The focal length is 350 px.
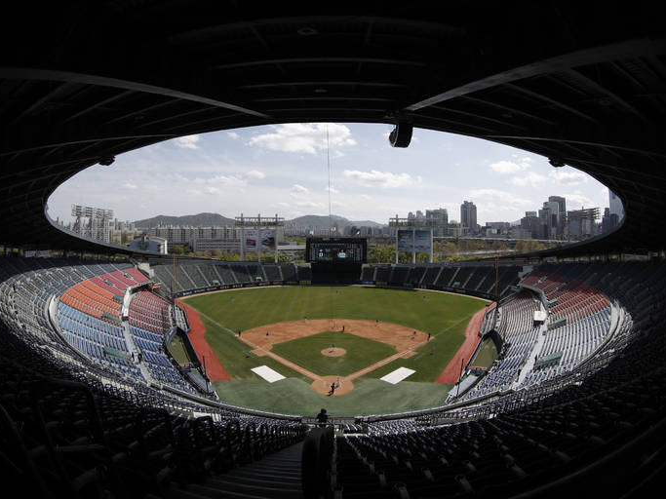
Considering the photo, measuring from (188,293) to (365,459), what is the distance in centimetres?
5852

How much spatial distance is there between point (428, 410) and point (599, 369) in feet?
30.5

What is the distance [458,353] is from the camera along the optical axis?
1286 inches

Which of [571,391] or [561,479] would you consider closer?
[561,479]

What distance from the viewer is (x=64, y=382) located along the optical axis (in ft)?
8.38

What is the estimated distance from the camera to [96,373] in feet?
58.2

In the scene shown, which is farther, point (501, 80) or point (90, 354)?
point (90, 354)

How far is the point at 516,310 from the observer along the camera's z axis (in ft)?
137

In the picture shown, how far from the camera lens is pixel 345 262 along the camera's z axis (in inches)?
2727

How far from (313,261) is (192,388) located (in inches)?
1797

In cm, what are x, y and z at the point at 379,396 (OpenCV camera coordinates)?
(329, 1039, 2462)

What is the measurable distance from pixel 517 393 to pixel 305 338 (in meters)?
21.9

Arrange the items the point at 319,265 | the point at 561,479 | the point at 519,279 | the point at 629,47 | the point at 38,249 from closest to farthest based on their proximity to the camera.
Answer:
the point at 561,479 → the point at 629,47 → the point at 38,249 → the point at 519,279 → the point at 319,265

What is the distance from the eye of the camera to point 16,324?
20119mm

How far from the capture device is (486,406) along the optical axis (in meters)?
18.9

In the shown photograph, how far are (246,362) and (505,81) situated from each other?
1147 inches

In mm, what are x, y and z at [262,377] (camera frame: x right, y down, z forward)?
(-5604, 10203, 27447)

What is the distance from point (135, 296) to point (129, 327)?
45.4 ft

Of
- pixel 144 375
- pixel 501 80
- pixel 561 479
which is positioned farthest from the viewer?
pixel 144 375

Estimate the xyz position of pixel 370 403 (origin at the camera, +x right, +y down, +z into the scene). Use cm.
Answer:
(249, 1048, 2357)

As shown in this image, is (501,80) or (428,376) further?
(428,376)

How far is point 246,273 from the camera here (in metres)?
72.3

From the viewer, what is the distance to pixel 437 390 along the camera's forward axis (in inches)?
999
